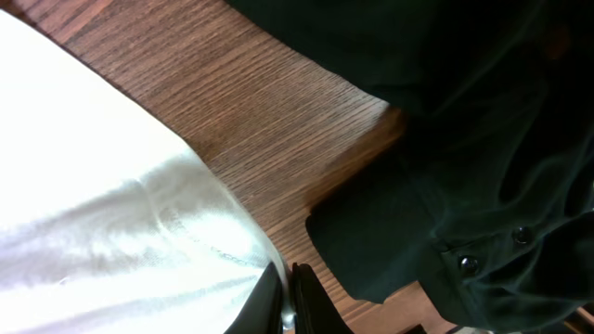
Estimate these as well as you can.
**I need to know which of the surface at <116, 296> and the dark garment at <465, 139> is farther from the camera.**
The surface at <116, 296>.

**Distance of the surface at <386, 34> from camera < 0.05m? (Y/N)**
N.

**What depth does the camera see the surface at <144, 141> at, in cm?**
12.1cm.

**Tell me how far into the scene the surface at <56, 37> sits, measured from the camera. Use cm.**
9.5cm.

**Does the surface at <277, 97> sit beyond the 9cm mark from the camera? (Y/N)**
Y.

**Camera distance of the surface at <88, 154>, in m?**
0.119m.

